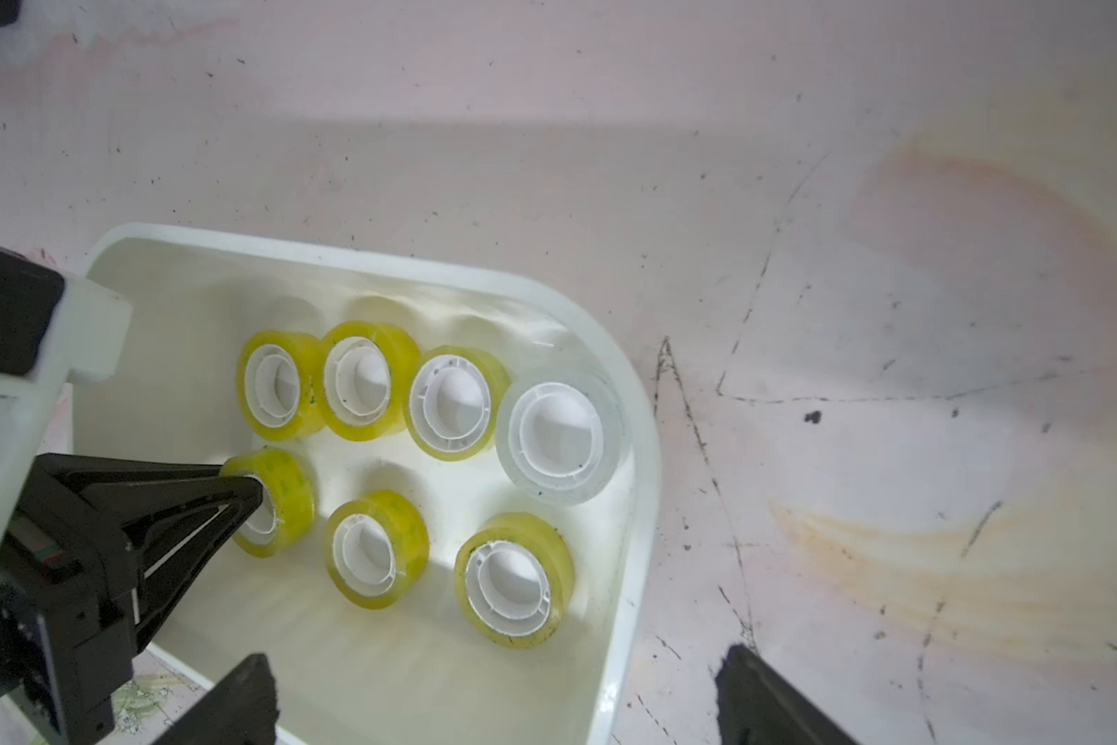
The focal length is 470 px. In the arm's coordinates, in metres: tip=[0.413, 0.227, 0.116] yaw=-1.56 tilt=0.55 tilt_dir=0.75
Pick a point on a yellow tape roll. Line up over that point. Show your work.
Yellow tape roll: at (509, 578)
Spot straight below the gripper: (587, 530)
Offset right in the image ≈ -0.034 m
Offset up in the image ≈ -0.025 m
Image right, in the arm's axes = (cos(yaw), sin(yaw)) = (cos(-1.56), sin(-1.56)) = (0.011, -1.000)
Image up, in the arm's axes = (-sin(yaw), cos(yaw)) = (1.000, 0.011)
Move = offset right × image right + offset up × image up = -0.034 × (0.011, -1.000) + (-0.025) × (1.000, 0.011) = (-0.025, 0.034) m
Target = tip + move = (0.413, 0.227) + (-0.025, 0.034) = (0.388, 0.261) m
Distance to move = √((-0.025)² + 0.034²) = 0.042 m
Lined up to begin with (within 0.02 m)? 0.042 ≥ 0.02, so no
